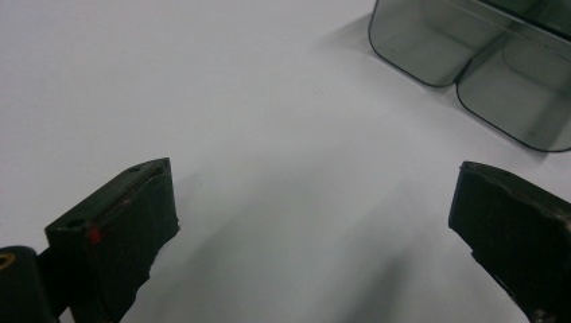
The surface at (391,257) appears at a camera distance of 10.8 cm.
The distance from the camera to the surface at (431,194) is 12.5 cm.
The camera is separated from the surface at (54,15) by 18.3 cm.
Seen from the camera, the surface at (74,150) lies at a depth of 12.7 cm.
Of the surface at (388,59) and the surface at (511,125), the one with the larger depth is the surface at (388,59).
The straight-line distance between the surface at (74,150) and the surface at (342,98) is 13.0 cm.
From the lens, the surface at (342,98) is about 15.6 cm away.
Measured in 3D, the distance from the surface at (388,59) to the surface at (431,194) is 9.1 cm.
